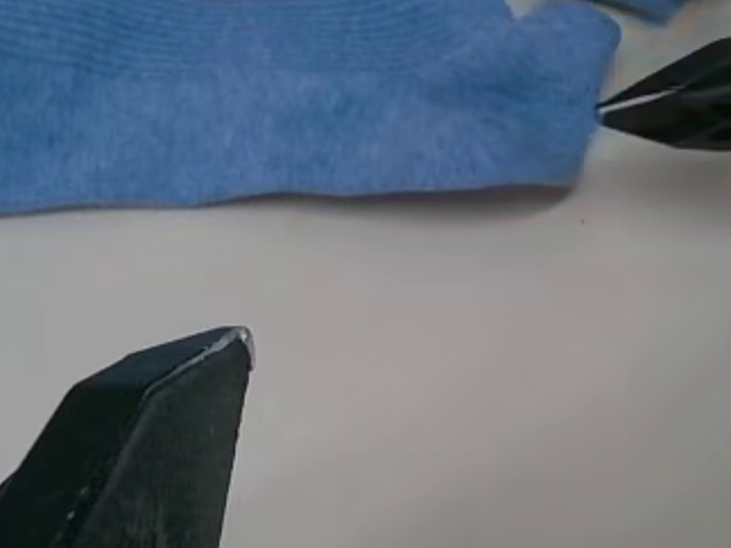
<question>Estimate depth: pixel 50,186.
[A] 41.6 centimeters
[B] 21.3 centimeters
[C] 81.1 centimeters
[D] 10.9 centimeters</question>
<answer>B</answer>
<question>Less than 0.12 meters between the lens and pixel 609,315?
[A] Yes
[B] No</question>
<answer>B</answer>
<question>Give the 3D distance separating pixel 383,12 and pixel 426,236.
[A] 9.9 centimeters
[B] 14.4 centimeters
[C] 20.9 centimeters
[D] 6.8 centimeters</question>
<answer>D</answer>
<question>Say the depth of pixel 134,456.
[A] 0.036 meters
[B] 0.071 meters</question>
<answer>B</answer>
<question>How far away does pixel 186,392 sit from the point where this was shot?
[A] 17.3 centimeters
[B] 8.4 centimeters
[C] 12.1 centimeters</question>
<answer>B</answer>
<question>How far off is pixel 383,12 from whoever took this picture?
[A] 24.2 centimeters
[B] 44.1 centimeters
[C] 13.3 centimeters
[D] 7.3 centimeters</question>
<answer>A</answer>
